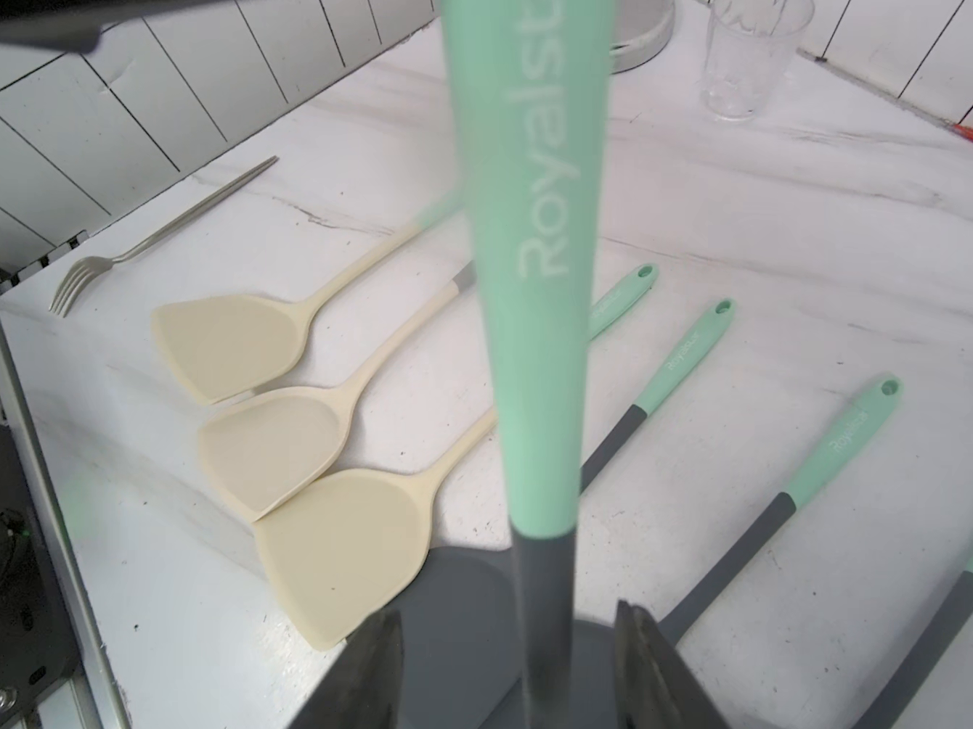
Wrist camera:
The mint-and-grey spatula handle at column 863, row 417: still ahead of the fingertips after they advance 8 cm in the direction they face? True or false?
true

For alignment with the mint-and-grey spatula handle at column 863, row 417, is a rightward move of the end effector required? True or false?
true

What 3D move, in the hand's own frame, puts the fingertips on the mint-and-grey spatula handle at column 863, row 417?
22.4 cm right, 7.9 cm down and 19.6 cm forward

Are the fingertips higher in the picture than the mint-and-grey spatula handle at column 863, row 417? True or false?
false

